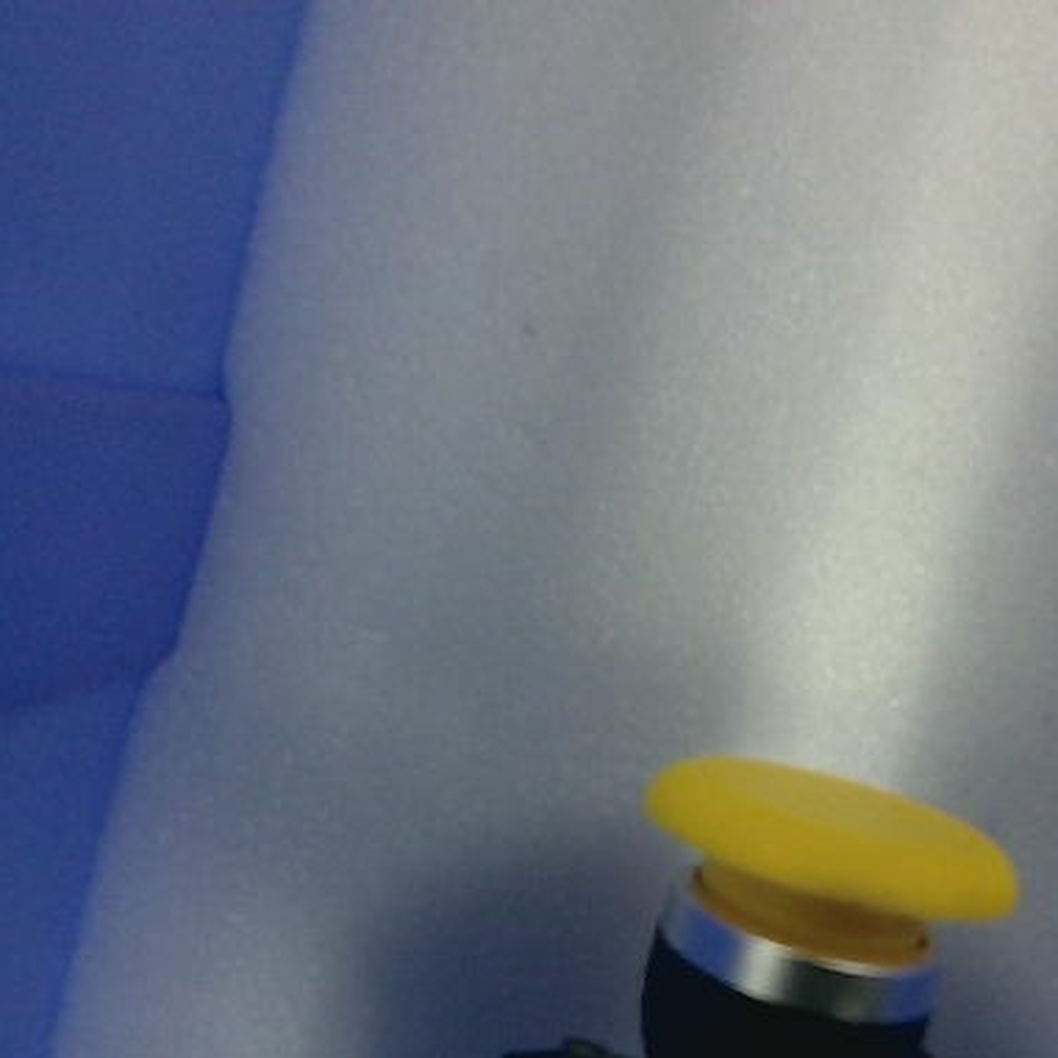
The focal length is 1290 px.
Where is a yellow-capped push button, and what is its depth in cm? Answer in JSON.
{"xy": [831, 867], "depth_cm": 14.6}
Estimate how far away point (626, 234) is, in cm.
15.8
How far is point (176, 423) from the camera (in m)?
0.142
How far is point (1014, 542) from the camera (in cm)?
16.3
